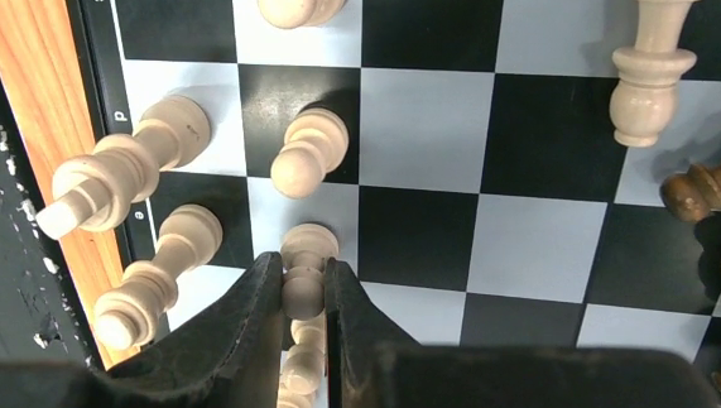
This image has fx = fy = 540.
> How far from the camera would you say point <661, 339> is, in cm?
about 15.7 centimetres
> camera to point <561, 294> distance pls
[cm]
about 15.5 centimetres
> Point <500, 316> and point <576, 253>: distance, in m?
about 0.029 metres
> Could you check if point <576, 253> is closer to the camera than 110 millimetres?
no
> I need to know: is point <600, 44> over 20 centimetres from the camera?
no
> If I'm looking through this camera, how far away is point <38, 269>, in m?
about 0.202 metres
